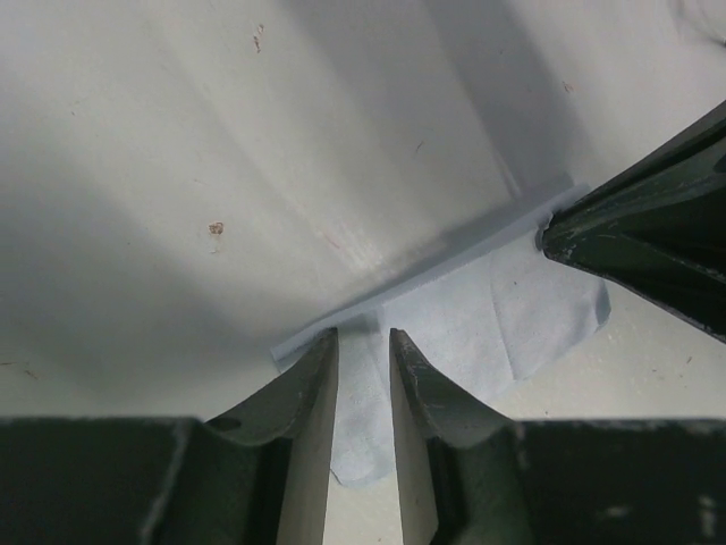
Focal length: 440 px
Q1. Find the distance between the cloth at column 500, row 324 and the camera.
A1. Approximately 7.0 inches.

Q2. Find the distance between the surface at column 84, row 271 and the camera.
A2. Approximately 4.9 inches.

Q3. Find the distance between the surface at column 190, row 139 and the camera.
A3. Approximately 5.1 inches.

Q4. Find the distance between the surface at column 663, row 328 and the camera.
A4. Approximately 8.5 inches.

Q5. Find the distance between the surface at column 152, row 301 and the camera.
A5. Approximately 5.2 inches.

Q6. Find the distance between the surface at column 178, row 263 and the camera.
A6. Approximately 5.2 inches.

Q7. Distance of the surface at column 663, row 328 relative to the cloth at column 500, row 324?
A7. Approximately 3.9 inches.

